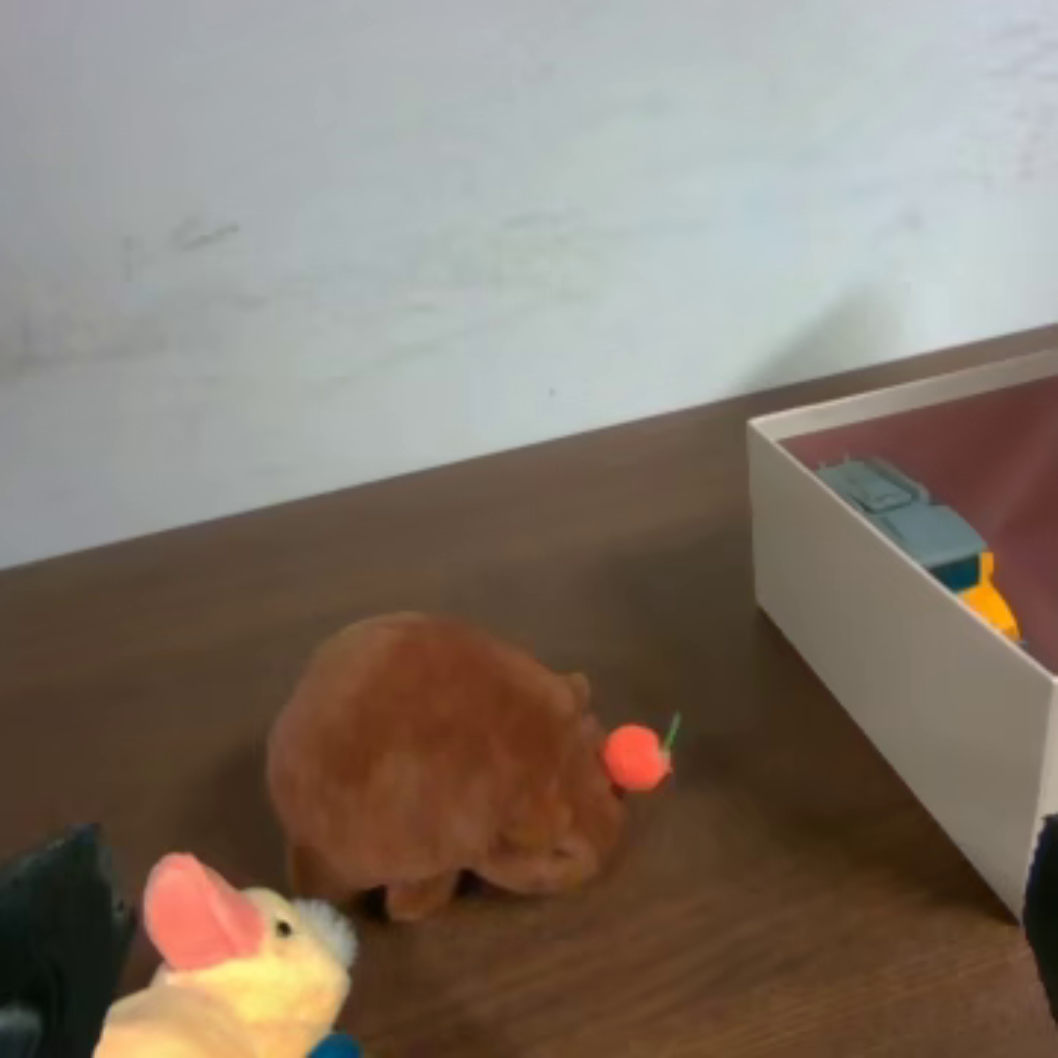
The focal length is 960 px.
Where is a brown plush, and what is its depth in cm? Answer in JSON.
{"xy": [436, 739], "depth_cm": 28.3}
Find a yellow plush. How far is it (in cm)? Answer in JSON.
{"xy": [245, 994], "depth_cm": 24.1}
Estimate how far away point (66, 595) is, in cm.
53.9
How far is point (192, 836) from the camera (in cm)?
36.0
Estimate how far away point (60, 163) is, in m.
0.497
